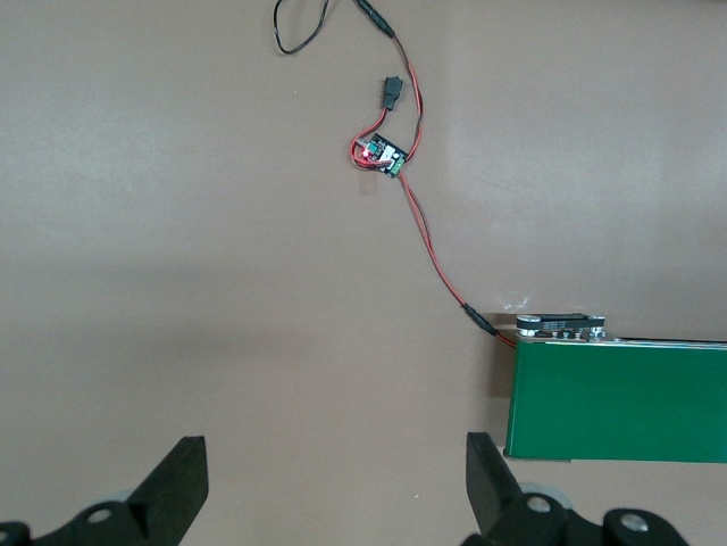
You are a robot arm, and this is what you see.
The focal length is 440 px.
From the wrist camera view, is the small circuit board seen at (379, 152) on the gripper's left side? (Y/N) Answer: N
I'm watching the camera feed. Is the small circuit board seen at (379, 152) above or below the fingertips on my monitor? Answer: Above.
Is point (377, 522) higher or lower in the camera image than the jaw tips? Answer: Lower.
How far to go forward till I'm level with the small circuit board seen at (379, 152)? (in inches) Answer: 15.4 inches.
